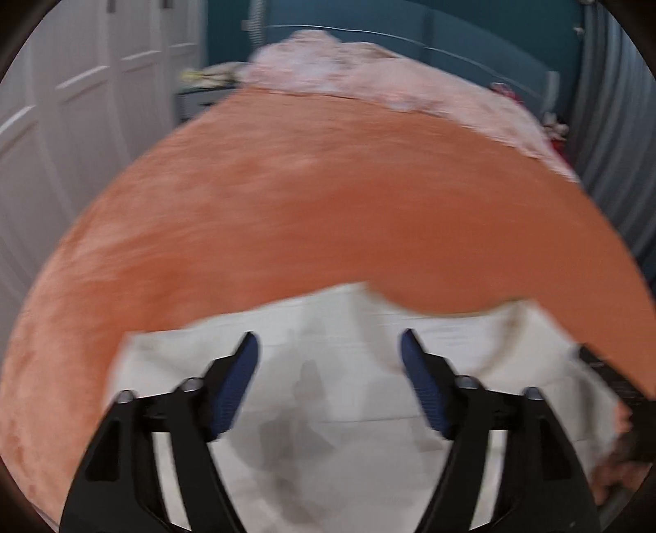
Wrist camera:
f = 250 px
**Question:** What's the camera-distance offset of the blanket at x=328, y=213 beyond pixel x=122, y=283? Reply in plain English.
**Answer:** Estimated 4.1 inches.

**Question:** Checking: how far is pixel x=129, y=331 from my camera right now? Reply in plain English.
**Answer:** The camera is 6.9 inches from pixel x=129, y=331.

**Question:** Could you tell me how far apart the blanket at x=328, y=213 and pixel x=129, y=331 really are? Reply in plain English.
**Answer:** ~10.2 inches

